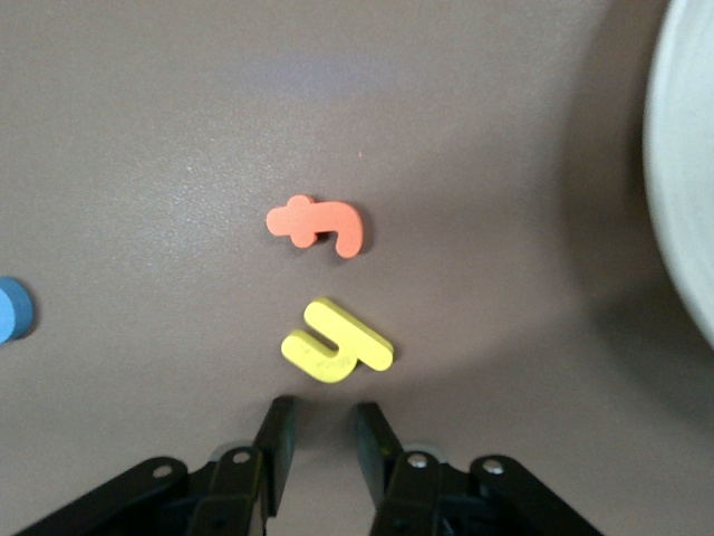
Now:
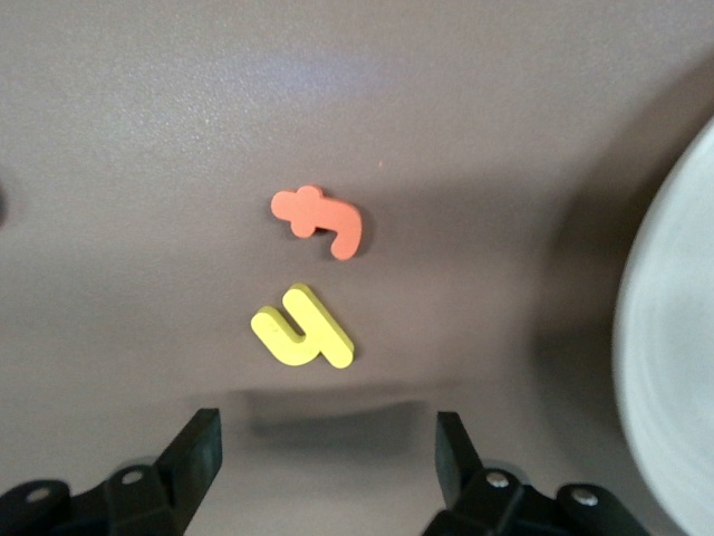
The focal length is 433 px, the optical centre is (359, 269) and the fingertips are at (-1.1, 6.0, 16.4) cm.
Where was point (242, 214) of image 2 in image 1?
[245, 245]
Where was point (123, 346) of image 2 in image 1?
[171, 409]
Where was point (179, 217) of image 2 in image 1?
[188, 267]
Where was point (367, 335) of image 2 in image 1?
[401, 330]
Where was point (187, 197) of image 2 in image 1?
[191, 245]
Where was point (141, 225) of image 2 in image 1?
[157, 285]
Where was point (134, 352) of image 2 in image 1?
[183, 412]
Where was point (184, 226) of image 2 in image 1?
[195, 274]
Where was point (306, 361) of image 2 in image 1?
[347, 373]
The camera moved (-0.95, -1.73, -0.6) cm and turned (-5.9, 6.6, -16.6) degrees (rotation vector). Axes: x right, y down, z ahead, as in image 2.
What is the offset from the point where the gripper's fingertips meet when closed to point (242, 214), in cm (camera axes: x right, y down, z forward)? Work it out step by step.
Match in image 1: (245, 245)
Lens distortion: small
Without the rotation = (245, 245) rotated by (5.9, -6.6, 16.6) degrees = (207, 158)
Parallax in y = 158 - 214 = -56 px
Pixels from centre = 158 - 269 = -111 px
Depth = (focal length * move down - pixels from centre * move ahead) / parallax = (433 * (-1.73) - (-111) * (-0.6)) / (-56) = (-749.09 - 66.6) / (-56) = -815.69 / (-56) = 14.6 cm
Right of the camera = (x - centre x) * depth / focal length = (242 - 359) * 14.6 / 433 = -3.9 cm
Down from the camera = (y - centre y) * depth / focal length = (214 - 269) * 14.6 / 433 = -1.9 cm
From the fingertips = (right, down, depth) - fingertips = (-3.9, -1.9, 14.6) - (-1.1, 6.0, 16.4) = (-2.8, -7.9, -1.8) cm
Between the fingers? no
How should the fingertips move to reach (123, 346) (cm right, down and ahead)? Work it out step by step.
Match in image 1: (171, 409)
Lens distortion: small
Without the rotation = (171, 409) rotated by (5.9, -6.6, 16.6) degrees = (86, 300)
Parallax in y = 300 - 346 = -46 px
Pixels from centre = 300 - 269 = 31 px
Depth = (focal length * move down - pixels from centre * move ahead) / parallax = (433 * (-1.73) - 31 * (-0.6)) / (-46) = (-749.09 - (-18.6)) / (-46) = -730.49 / (-46) = 15.9 cm
Right of the camera = (x - centre x) * depth / focal length = (123 - 359) * 15.9 / 433 = -8.7 cm
Down from the camera = (y - centre y) * depth / focal length = (346 - 269) * 15.9 / 433 = 2.8 cm
From the fingertips = (right, down, depth) - fingertips = (-8.7, 2.8, 15.9) - (-1.1, 6.0, 16.4) = (-7.6, -3.2, -0.5) cm
Between the fingers? no
